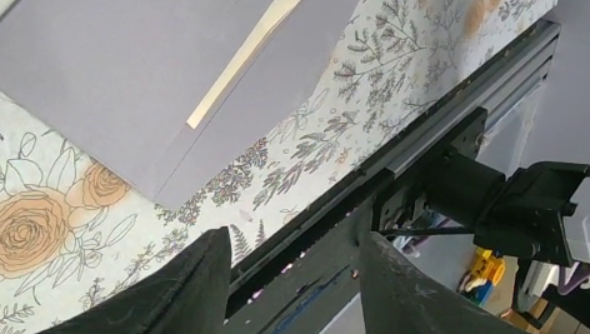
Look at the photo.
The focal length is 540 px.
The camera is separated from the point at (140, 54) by 231 millimeters.
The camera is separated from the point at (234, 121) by 294 millimeters.
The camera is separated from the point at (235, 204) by 327 millimeters.
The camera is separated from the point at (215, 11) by 252 millimeters.
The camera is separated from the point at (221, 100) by 280 millimeters.
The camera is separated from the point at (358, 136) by 407 millimeters.
